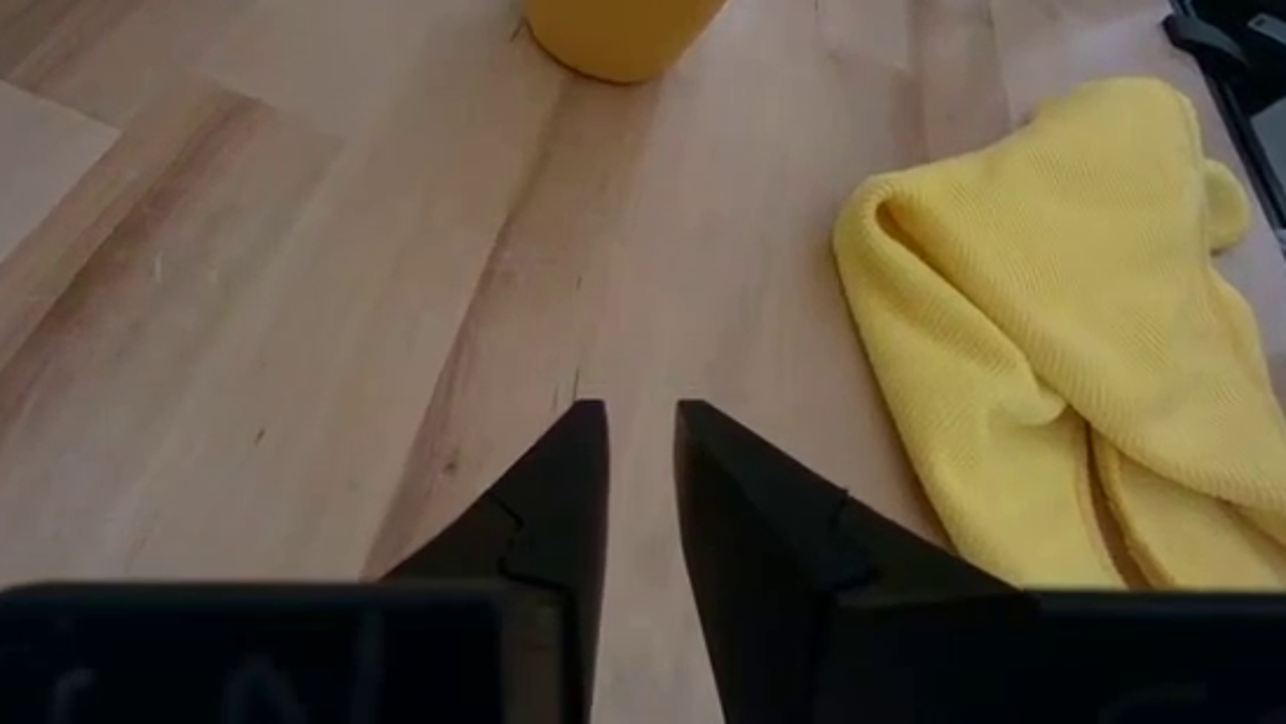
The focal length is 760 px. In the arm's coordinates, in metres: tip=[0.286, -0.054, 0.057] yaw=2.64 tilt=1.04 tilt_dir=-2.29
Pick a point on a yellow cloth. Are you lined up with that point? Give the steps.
Yellow cloth: at (1055, 322)
Spot straight below the gripper: (523, 576)
Gap right in the picture ≈ 0.147 m
Gap up in the picture ≈ 0.079 m
Picture right, in the arm's axes = (cos(yaw), sin(yaw)) = (cos(2.64), sin(2.64)) = (-0.877, 0.481)
Picture up, in the arm's axes = (-sin(yaw), cos(yaw)) = (-0.481, -0.877)
Move = gap right × picture right + gap up × picture up = 0.147 × (-0.877, 0.481) + 0.079 × (-0.481, -0.877) = (-0.167, 0.001) m
New position = tip + move = (0.286, -0.054) + (-0.167, 0.001) = (0.119, -0.053) m
Length of the move = √((-0.167)² + 0.001²) = 0.167 m
Lined up (within 0.02 m)? 0.167 ≥ 0.02, so no
